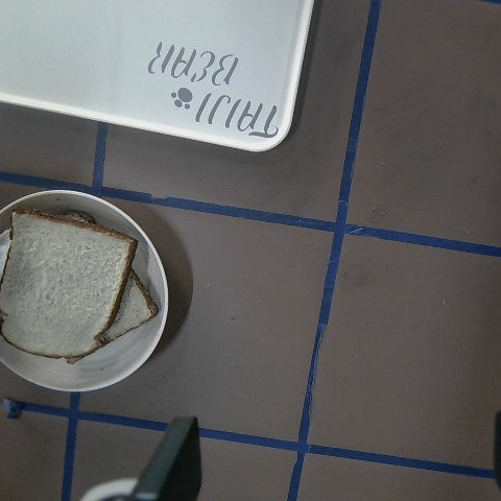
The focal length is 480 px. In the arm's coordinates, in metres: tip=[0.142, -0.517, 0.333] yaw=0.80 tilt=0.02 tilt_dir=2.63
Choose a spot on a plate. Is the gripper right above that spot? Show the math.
Plate: at (104, 367)
Where the gripper would land: (322, 282)
Gap right in the image: about -0.227 m
Gap up in the image: about -0.085 m
Image right, in the arm's axes = (cos(yaw), sin(yaw)) = (cos(0.80), sin(0.80)) = (0.697, 0.717)
Image up, in the arm's axes = (-sin(yaw), cos(yaw)) = (-0.717, 0.697)
Move = gap right * image right + gap up * image up = -0.227 * (0.697, 0.717) + (-0.085) * (-0.717, 0.697) = (-0.097, -0.222) m
New position = tip + move = (0.142, -0.517) + (-0.097, -0.222) = (0.045, -0.739) m
Length of the move = sqrt((-0.097)^2 + (-0.222)^2) = 0.242 m
Lined up (within 0.02 m)? 0.242 >= 0.02, so no
